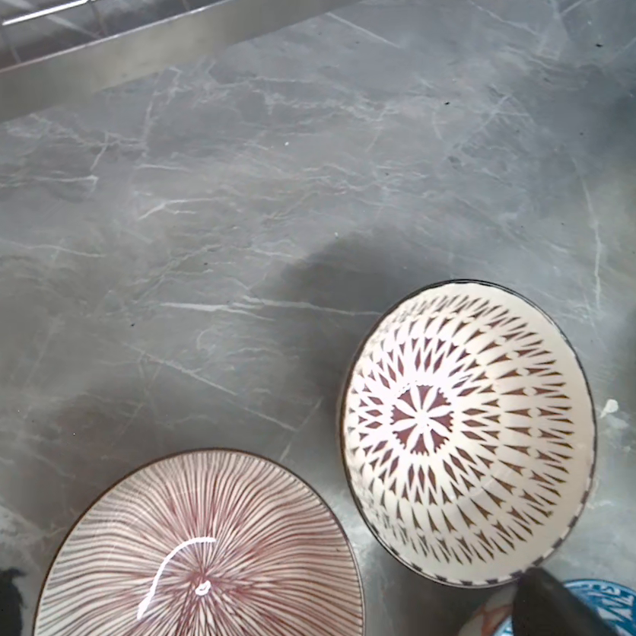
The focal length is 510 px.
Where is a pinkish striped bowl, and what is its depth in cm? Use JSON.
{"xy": [196, 618], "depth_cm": 21.4}
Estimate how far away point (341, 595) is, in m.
0.192
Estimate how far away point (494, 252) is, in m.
0.282
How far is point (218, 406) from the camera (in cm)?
24.2
